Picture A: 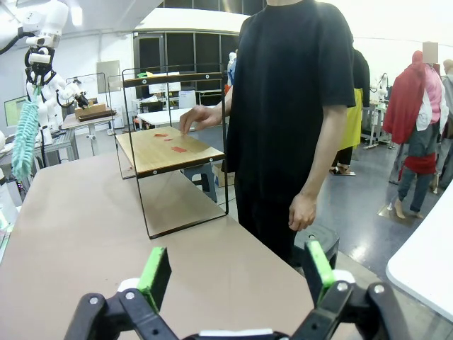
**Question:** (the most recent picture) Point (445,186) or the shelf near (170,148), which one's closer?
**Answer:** The shelf near (170,148) is closer.

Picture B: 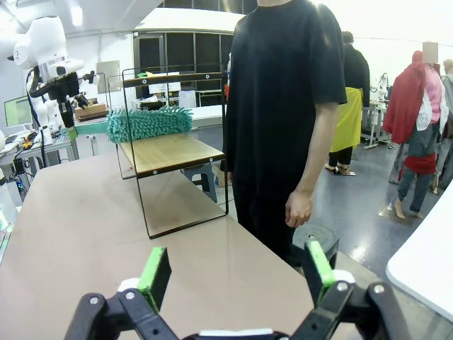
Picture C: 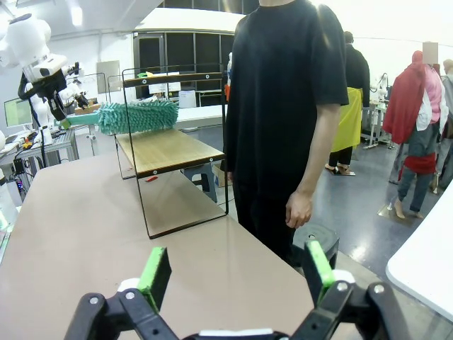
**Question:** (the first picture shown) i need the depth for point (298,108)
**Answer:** 23.8 inches, roughly.

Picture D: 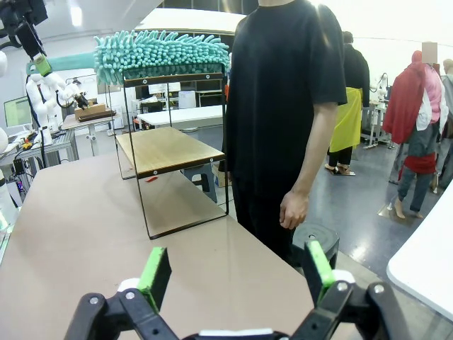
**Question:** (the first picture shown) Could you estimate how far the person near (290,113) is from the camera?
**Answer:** About 24.3 inches.

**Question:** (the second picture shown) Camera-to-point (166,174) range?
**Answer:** It's about 35.4 inches away.

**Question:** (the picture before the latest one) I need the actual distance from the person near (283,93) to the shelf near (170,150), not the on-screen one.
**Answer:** About 12.8 inches apart.

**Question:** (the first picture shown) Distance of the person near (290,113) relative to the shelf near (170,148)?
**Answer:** Looks like 12.4 inches.

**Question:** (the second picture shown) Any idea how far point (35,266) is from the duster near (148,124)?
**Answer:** Roughly 19.9 inches.

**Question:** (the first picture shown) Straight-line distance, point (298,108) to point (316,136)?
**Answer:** ~3.5 inches

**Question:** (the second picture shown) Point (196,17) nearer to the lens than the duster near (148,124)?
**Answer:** No.

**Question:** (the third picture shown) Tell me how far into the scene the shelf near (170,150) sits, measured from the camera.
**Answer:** Around 24.4 inches.

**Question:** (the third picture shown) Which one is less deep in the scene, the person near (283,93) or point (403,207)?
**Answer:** Closer: the person near (283,93)

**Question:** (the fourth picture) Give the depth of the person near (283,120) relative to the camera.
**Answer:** Roughly 26.0 inches from the viewpoint.

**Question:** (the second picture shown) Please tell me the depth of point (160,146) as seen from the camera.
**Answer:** Looks like 25.5 inches.

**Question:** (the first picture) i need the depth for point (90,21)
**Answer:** Maybe 155.9 inches.

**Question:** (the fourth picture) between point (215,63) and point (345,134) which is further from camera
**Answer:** That would be point (345,134).

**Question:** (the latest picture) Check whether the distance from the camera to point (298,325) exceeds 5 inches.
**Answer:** Yes.

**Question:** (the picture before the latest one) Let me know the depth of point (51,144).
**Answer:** Estimated at 79.4 inches.

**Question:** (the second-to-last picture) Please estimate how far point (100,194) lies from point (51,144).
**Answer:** Around 71.7 inches.

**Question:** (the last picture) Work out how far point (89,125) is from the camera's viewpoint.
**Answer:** That's 84.8 inches.

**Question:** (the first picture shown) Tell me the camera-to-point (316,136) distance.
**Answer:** The camera is 24.9 inches from point (316,136).

